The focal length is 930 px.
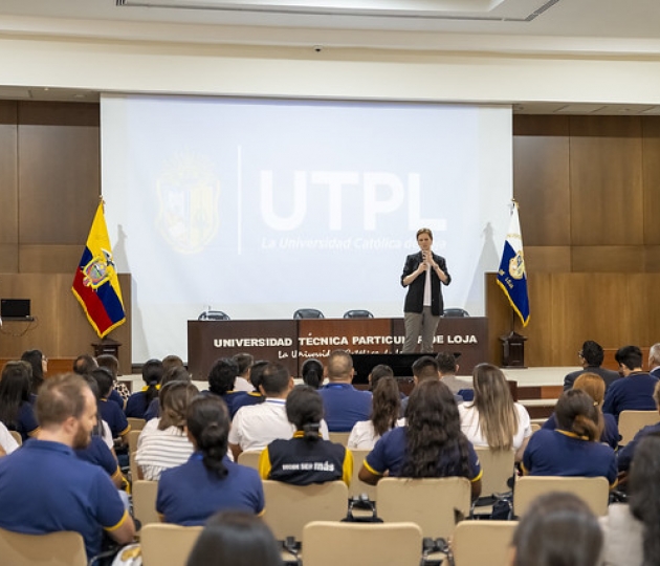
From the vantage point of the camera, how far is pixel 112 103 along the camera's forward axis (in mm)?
11750

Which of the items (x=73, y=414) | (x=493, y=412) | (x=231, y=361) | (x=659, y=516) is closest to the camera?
(x=659, y=516)

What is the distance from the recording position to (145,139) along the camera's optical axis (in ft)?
38.8

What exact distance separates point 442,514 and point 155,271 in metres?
8.66

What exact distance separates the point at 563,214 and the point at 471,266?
2.10 metres

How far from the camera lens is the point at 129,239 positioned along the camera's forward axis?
466 inches

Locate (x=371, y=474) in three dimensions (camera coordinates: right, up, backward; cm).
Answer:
(18, -82, -396)

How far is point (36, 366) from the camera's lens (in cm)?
652

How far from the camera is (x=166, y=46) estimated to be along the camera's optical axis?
1173 centimetres

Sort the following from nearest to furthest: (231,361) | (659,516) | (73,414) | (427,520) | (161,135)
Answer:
(659,516) < (73,414) < (427,520) < (231,361) < (161,135)

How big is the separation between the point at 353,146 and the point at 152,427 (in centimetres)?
835

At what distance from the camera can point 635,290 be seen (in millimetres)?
13359

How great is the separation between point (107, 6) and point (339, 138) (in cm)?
342

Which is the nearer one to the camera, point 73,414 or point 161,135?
point 73,414

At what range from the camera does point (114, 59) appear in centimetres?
1157

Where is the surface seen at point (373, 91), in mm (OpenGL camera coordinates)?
(571, 2510, -12172)

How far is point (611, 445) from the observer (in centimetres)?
504

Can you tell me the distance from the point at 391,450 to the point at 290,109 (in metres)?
8.89

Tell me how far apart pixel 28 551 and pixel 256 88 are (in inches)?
379

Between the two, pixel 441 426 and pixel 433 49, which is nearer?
pixel 441 426

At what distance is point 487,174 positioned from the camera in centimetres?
1262

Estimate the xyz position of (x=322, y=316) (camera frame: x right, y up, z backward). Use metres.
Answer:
(-0.10, -0.41, -11.46)

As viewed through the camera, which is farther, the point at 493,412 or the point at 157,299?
the point at 157,299
